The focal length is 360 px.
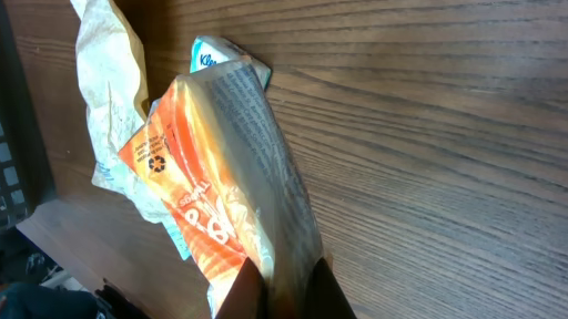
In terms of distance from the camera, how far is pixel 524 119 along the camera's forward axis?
16.1 cm

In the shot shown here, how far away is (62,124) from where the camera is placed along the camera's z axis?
48.7 cm

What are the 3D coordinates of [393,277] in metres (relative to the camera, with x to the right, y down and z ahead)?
(0.072, 0.077, 0.236)

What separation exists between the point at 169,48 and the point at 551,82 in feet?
0.878

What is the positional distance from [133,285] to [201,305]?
15.9 centimetres

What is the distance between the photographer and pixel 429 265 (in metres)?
0.216

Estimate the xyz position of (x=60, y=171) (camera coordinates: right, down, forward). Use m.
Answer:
(-0.333, 0.017, 0.547)

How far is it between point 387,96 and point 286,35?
0.077 meters

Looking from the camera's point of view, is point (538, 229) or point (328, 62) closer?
point (538, 229)

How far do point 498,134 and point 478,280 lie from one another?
0.086 m

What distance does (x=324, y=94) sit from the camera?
0.224m

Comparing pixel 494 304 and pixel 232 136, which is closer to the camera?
pixel 232 136

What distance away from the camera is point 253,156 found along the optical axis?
89 millimetres

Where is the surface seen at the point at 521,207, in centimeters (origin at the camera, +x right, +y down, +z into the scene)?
(11.8, 2.4, 17.4)

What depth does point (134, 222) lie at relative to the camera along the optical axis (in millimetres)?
446

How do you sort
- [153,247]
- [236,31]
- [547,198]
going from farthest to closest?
[153,247] → [236,31] → [547,198]

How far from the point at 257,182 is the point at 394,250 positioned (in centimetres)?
17.0

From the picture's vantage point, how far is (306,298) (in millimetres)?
73

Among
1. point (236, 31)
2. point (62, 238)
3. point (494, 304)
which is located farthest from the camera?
point (62, 238)

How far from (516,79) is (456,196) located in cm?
6.8

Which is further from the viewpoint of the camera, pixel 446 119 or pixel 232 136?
pixel 446 119

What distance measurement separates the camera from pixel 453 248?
204 mm

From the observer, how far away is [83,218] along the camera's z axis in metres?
0.552
